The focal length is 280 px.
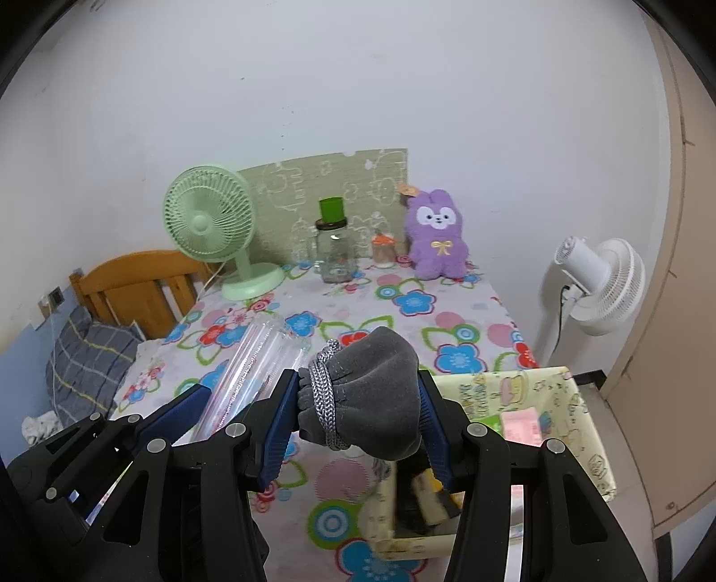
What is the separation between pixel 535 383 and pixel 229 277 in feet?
2.287

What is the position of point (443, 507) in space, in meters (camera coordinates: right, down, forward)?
(0.069, 0.159, 0.169)

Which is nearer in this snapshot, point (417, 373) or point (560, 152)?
point (417, 373)

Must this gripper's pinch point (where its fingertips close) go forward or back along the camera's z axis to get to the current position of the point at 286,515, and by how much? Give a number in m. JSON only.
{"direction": "forward", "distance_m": 0.090}

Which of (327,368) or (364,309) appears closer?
(327,368)

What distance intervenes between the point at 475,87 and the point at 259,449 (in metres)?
0.762

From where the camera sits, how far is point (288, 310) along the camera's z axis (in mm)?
547

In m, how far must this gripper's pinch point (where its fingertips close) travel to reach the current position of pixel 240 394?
0.062

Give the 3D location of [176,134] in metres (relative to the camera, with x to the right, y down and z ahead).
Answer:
(-0.508, -0.489, 0.541)

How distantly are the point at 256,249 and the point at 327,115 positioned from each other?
0.413 m

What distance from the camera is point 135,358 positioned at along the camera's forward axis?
29.31 inches

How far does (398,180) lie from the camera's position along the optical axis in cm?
61.9

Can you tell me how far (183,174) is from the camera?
41.6cm

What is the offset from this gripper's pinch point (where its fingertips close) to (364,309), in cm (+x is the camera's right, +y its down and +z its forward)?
(1.5, -3.2, 39.5)

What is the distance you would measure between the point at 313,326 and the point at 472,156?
1.803ft

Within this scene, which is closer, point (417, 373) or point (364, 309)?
point (417, 373)

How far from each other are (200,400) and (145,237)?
0.911 meters

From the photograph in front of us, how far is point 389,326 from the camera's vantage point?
471 mm

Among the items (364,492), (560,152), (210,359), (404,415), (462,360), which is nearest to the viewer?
(404,415)

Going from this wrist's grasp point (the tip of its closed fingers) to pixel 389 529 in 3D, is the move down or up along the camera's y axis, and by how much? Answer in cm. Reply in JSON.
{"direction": "down", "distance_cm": 11.0}

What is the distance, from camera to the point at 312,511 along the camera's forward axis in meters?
0.223

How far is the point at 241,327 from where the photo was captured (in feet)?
1.691

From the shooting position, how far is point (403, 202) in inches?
25.54

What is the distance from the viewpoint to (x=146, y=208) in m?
0.660

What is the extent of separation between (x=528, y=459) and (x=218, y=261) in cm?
61.5

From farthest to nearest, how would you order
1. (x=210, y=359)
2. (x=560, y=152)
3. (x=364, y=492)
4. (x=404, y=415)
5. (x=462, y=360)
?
1. (x=560, y=152)
2. (x=210, y=359)
3. (x=462, y=360)
4. (x=364, y=492)
5. (x=404, y=415)

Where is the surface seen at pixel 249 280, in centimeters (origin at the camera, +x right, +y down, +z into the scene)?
(-25.9, -6.4, 64.0)
